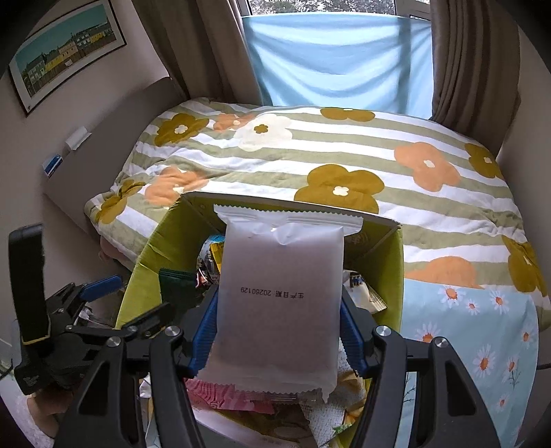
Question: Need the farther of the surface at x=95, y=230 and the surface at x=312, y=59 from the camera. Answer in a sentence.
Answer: I'd go with the surface at x=312, y=59.

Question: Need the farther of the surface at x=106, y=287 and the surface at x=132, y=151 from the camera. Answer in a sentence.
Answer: I'd go with the surface at x=132, y=151.

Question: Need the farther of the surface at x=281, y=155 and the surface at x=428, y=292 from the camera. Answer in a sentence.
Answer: I'd go with the surface at x=281, y=155.

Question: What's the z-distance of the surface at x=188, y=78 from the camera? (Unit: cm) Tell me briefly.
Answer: About 101.7cm from the camera.

